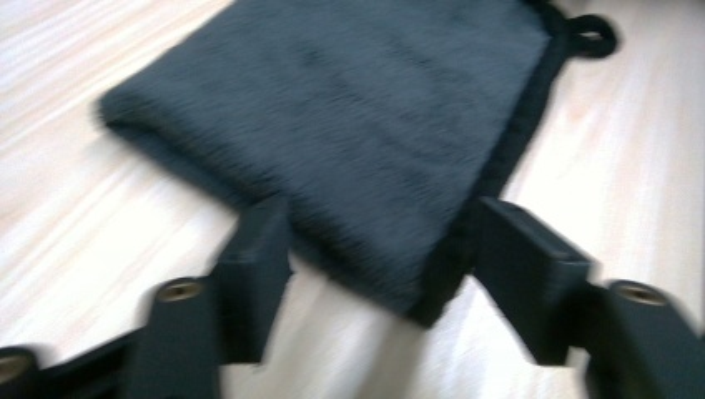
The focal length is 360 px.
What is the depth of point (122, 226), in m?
0.129
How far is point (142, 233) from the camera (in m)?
0.129
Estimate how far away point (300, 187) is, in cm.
13.5
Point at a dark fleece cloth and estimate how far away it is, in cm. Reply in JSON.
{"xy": [333, 103], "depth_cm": 15.8}
